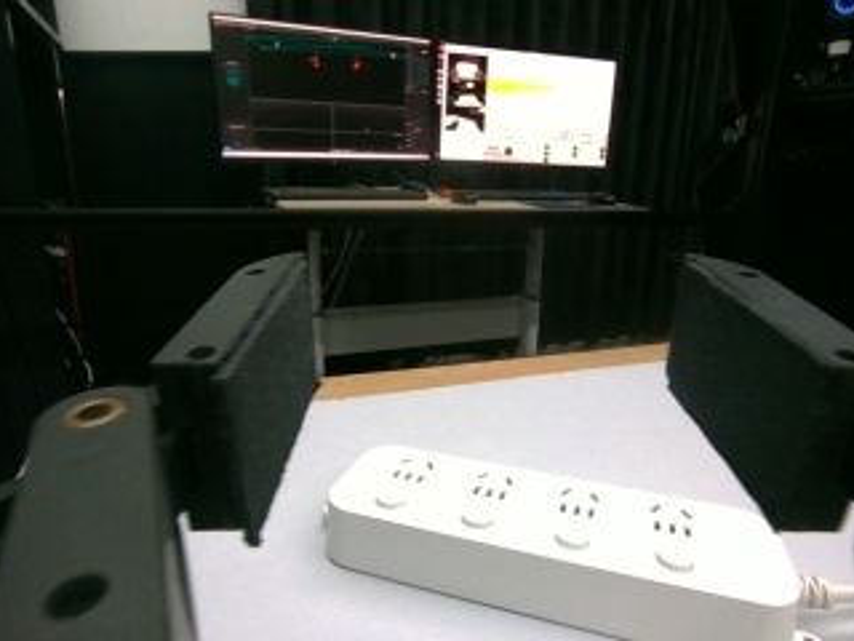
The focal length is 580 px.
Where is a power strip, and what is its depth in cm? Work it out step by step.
Location: (628, 564)
Opposite edges: (329, 508), (799, 595)
Apparent size = √((799 - 329)² + (595 - 508)²) = 478 px
Real size ≈ 19.7 cm
Distance from the camera = focal length × real size / apparent size = 580 × 19.7 / 478 = 23.9 cm
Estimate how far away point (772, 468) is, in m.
0.083
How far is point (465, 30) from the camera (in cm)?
212.6
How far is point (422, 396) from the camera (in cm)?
48.0
